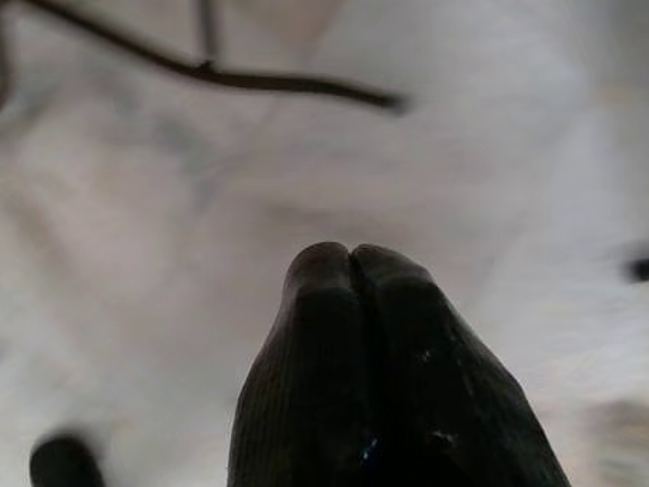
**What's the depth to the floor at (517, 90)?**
780 mm.

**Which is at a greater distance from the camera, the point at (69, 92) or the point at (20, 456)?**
The point at (69, 92).

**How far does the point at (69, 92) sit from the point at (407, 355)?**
826 mm.

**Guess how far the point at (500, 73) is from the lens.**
780 mm.

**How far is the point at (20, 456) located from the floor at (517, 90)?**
785 mm.

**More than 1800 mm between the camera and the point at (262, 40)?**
Nope.

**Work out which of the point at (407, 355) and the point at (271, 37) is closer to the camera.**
The point at (407, 355).

